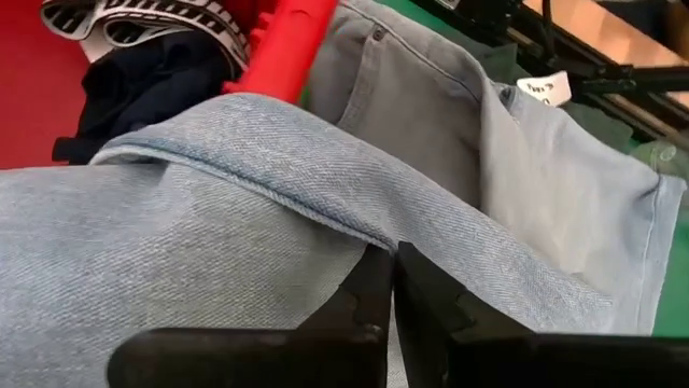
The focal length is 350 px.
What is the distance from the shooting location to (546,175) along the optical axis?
309 millimetres

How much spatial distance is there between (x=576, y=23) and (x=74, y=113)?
1.901 ft

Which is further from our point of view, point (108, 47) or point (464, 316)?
point (108, 47)

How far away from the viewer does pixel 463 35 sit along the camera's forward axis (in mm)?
404

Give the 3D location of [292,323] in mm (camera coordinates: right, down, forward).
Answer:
(-17, 40, 110)

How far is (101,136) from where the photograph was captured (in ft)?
0.76

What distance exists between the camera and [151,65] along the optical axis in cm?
22.0

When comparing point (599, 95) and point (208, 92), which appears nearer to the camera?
point (208, 92)

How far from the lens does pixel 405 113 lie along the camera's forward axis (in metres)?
0.27

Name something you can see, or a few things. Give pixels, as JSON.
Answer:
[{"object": "denim shirt", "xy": [355, 233]}]

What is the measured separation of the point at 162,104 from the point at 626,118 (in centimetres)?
47.2

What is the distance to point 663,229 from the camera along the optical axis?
0.30m

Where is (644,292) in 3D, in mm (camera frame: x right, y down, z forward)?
(259, 83, 301)

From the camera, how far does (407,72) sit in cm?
26.6

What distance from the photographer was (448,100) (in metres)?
0.26

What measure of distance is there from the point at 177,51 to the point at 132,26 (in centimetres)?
4.0

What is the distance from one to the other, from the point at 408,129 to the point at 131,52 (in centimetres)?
19.5
